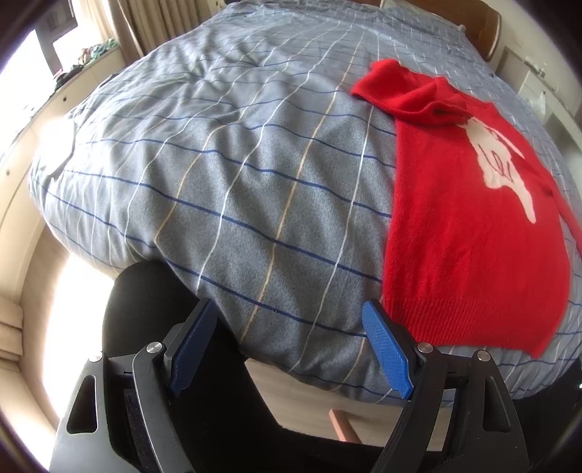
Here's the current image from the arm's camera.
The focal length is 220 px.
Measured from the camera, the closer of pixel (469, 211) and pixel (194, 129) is pixel (469, 211).
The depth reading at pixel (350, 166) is 180 mm.
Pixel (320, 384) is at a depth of 167 mm.
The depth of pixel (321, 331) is 159 mm.
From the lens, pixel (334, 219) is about 166 mm away.
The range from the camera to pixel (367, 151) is 187 mm.
